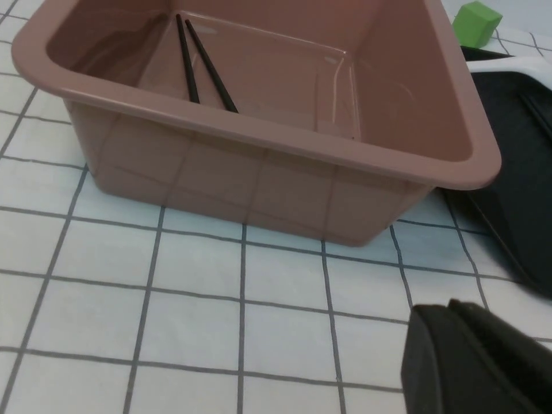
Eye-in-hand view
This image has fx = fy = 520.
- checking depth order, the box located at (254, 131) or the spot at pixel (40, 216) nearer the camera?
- the box located at (254, 131)
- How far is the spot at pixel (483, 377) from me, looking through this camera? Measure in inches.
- 3.6in
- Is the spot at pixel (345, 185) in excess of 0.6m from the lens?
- no
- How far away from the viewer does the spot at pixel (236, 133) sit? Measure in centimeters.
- 21.8cm
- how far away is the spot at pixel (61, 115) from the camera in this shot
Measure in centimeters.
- 33.1cm
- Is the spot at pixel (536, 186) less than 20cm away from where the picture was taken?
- no
